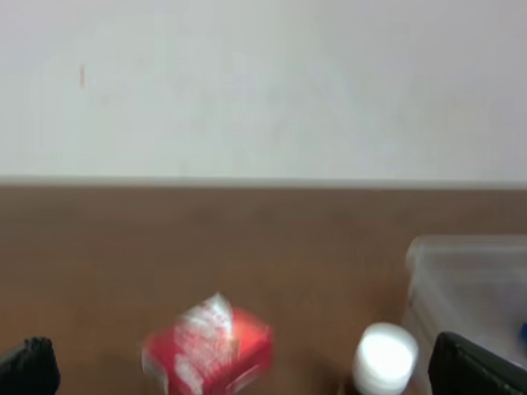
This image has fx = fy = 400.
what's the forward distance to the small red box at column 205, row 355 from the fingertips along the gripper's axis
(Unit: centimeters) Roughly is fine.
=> About 16 cm along the axis.
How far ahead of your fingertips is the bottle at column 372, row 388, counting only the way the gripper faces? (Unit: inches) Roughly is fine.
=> 3 in forward.
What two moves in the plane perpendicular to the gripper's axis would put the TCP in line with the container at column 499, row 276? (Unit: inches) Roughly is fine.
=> To center the container at column 499, row 276 on the tool axis, the gripper moves 10 in to the right and 6 in down.
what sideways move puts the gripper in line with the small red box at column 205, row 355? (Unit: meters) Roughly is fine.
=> It's 0.02 m to the left.
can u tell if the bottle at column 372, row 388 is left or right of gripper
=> Right, that's it.
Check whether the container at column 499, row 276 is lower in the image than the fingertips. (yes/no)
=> No.
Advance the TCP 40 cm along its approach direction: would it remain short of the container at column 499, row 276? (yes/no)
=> no
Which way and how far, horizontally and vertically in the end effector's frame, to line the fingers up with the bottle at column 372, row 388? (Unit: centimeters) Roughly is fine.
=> The in-plane displacement from the gripper axis to the bottle at column 372, row 388 amounts to 8 cm to the right and 11 cm down.
